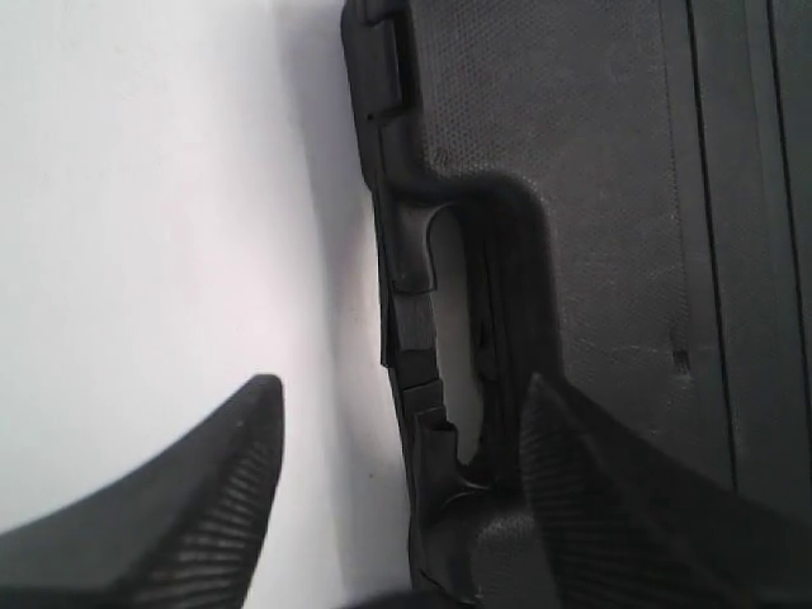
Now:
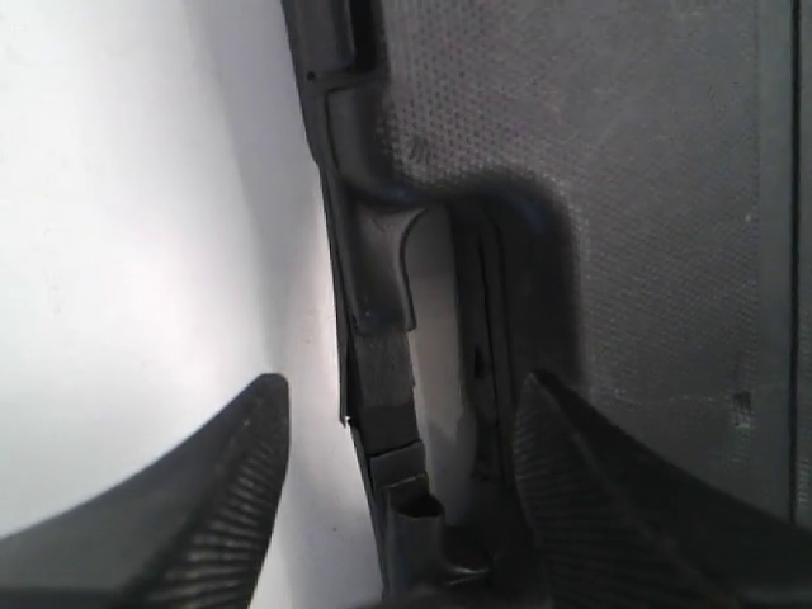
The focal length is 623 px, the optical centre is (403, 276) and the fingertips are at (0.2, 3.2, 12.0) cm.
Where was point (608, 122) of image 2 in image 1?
[566, 144]
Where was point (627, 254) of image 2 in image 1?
[584, 236]
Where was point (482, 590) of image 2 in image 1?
[486, 497]
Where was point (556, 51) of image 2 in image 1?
[529, 98]
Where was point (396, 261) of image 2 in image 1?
[424, 241]
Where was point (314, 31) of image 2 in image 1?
[375, 85]
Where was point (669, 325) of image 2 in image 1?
[618, 290]
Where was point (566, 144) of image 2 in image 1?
[538, 157]
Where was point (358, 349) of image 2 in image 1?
[396, 305]
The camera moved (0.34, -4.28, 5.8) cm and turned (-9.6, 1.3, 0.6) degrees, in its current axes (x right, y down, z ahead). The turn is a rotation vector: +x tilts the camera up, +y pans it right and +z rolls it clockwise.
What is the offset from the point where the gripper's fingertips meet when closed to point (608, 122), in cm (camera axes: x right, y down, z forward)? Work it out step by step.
Same point in image 1: (566, 144)
Lens distortion: small
Without the rotation = (566, 144) rotated by (9.6, -1.3, -0.6) degrees = (557, 29)
Shift in y = 29 - 122 = -93 px
Pixels from centre = 29 - 276 = -247 px
Depth = (focal length × move down - pixels from centre × move ahead) / shift = (623 × (-4.28) - (-247) × 5.8) / (-93) = (-2666.44 - (-1432.6)) / (-93) = -1233.84 / (-93) = 13.3 cm
Right of the camera = (x - centre x) × depth / focal length = (608 - 403) × 13.3 / 623 = 4.4 cm
Down from the camera = (y - centre y) × depth / focal length = (122 - 276) × 13.3 / 623 = -3.3 cm
Offset = (right, down, depth) - fingertips = (4.4, -3.3, 13.3) - (0.2, 3.2, 12.0) = (4.2, -6.5, 1.3) cm
Is that point where the fingertips would close? no
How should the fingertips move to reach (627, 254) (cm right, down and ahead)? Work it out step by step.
Same point in image 1: (584, 236)
Lens distortion: small
Without the rotation = (584, 236) rotated by (9.6, -1.3, -0.6) degrees = (572, 128)
Shift in y = 128 - 254 = -126 px
Pixels from centre = 128 - 276 = -148 px
Depth = (focal length × move down - pixels from centre × move ahead) / shift = (623 × (-4.28) - (-148) × 5.8) / (-126) = (-2666.44 - (-858.4)) / (-126) = -1808.04 / (-126) = 14.3 cm
Right of the camera = (x - centre x) × depth / focal length = (627 - 403) × 14.3 / 623 = 5.1 cm
Down from the camera = (y - centre y) × depth / focal length = (254 - 276) × 14.3 / 623 = -0.5 cm
Offset = (right, down, depth) - fingertips = (5.1, -0.5, 14.3) - (0.2, 3.2, 12.0) = (4.9, -3.7, 2.3) cm
Is that point where the fingertips would close? no
